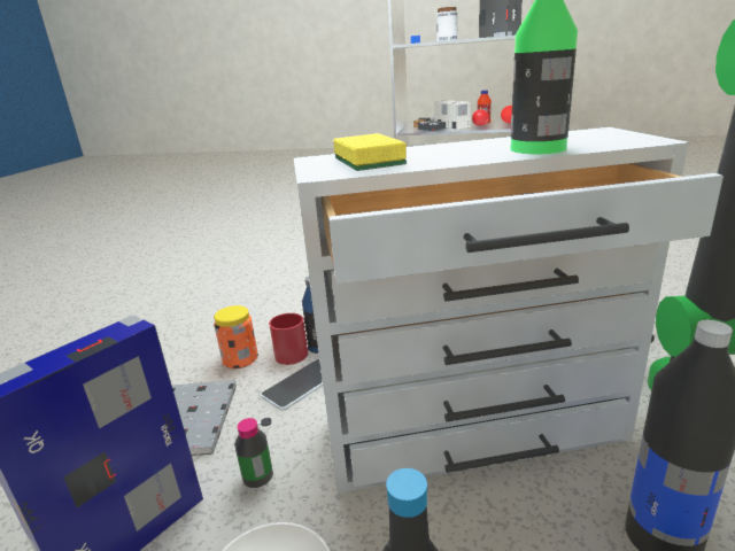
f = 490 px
distance from camera to the sponge seen at column 370, row 152? No need to be exact.
About 58 centimetres from the camera.
The surface at column 419, row 131 vs the phone seen at column 294, row 387: how much deeper into the scene is the first? No need to be exact.
Approximately 94 centimetres.
Based on this photo, what's the distance between the sponge seen at column 370, row 152 and the phone seen at column 294, row 387? No need to be exact.
Just about 56 centimetres.
Does the bottle seen at column 253, row 454 fall at a range of less than 38 centimetres from the camera? (yes/no)
no
Identify the one closer to the camera: the surface at column 540, row 157 or the surface at column 380, row 445.
The surface at column 540, row 157 is in front.
